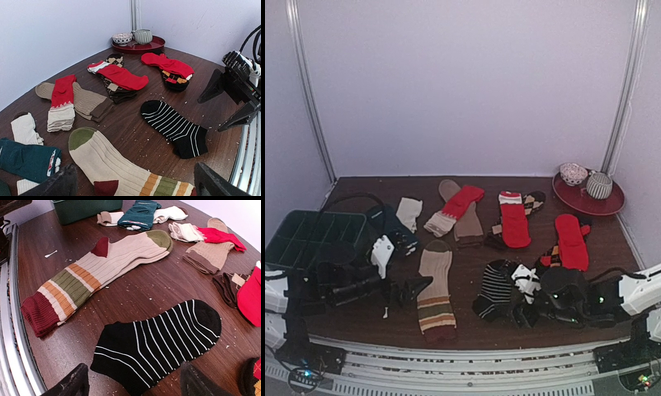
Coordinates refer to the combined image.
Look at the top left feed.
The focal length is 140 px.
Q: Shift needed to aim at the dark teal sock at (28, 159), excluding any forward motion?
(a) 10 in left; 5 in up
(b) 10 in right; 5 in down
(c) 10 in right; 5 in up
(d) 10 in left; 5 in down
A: d
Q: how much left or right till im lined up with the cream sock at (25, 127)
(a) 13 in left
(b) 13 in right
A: a
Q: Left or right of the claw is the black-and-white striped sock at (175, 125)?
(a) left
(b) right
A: b
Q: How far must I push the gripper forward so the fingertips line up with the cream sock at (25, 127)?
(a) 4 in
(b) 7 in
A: b
